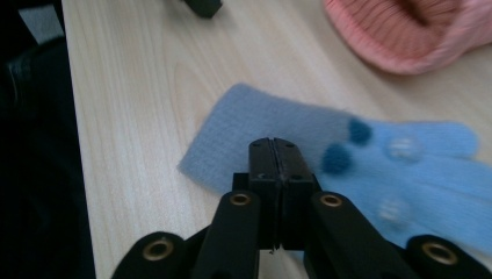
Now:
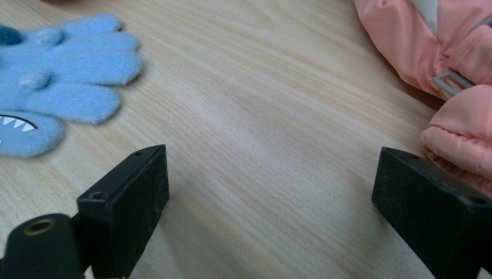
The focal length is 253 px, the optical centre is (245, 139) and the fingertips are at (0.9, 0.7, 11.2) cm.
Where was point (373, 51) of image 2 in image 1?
out of view
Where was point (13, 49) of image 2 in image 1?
[362, 152]
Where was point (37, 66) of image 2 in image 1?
[395, 193]
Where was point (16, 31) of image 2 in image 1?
[371, 131]
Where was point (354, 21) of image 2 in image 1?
out of view
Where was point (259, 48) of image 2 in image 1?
out of view
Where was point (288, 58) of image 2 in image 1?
out of view
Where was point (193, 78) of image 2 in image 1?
out of view
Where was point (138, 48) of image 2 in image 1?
out of view
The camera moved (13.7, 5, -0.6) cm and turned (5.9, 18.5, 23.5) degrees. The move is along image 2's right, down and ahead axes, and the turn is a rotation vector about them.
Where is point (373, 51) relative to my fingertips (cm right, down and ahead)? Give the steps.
In image 1: out of view, so can't triangulate
Estimated depth ≈ 14.1 cm
Right of the camera = (x − centre x) × depth / focal length = (373 − 245) × 14.1 / 253 = 7.1 cm
Down from the camera = (y − centre y) × depth / focal length = (51 − 139) × 14.1 / 253 = -4.9 cm
From the fingertips = (right, down, depth) − fingertips = (7.1, -4.9, 14.1) − (0.9, 0.7, 11.2) = (6.2, -5.6, 2.9) cm
Between the fingers? no
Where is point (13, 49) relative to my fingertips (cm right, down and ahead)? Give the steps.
In image 1: (362, 152)
Lens distortion: small
With the camera's turn undone = (362, 152) rotated by (-5.9, -18.5, -23.5) degrees = (276, 147)
Shift in x = 276 − 13 = 263 px
Pixels from centre = 276 − 245 = 31 px
Depth = (focal length × move right − pixels from centre × move ahead) / shift = (253 × 13.7 − 31 × (-0.6)) / 263 = (3466.1 − (-18.6)) / 263 = 3484.7 / 263 = 13.2 cm
Right of the camera = (x − centre x) × depth / focal length = (13 − 245) × 13.2 / 253 = -12.1 cm
Down from the camera = (y − centre y) × depth / focal length = (49 − 139) × 13.2 / 253 = -4.7 cm
From the fingertips = (right, down, depth) − fingertips = (-12.1, -4.7, 13.2) − (0.9, 0.7, 11.2) = (-13.0, -5.4, 2.0) cm
Between the fingers? no
